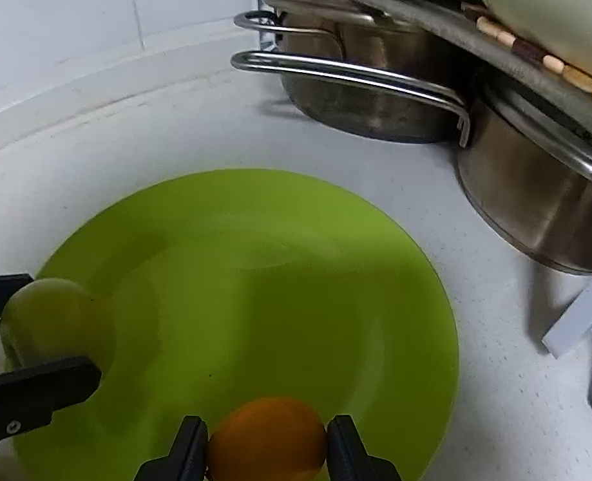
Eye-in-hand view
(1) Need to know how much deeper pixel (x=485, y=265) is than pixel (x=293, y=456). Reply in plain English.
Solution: Behind pixel (x=293, y=456), at a greater camera distance, sits pixel (x=485, y=265), by 12.6 centimeters.
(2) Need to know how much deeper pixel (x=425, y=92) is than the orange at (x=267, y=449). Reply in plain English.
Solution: Behind the orange at (x=267, y=449), at a greater camera distance, sits pixel (x=425, y=92), by 14.5 centimeters.
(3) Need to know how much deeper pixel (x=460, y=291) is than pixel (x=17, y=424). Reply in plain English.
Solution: Behind pixel (x=17, y=424), at a greater camera distance, sits pixel (x=460, y=291), by 12.8 centimeters.
